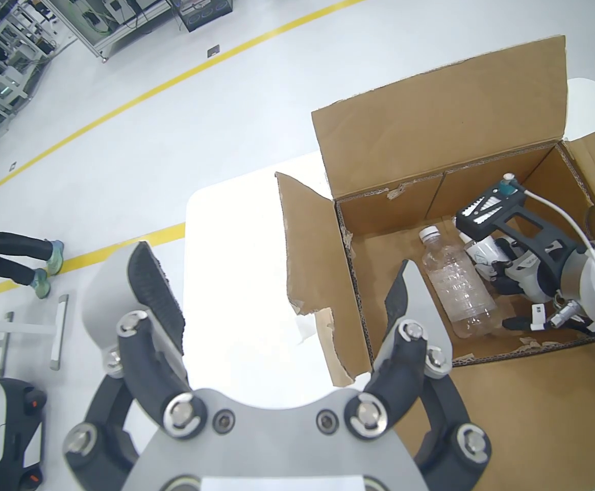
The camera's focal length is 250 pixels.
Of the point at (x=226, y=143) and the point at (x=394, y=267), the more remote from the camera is the point at (x=226, y=143).
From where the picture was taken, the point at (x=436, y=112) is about 1 ft away.
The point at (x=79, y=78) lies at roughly 9 ft from the camera.
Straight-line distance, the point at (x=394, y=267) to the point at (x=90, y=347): 6 ft.
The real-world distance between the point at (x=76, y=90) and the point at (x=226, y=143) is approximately 8 ft.
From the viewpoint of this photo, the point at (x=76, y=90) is 8 ft away.
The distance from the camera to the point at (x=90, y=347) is 4 ft.
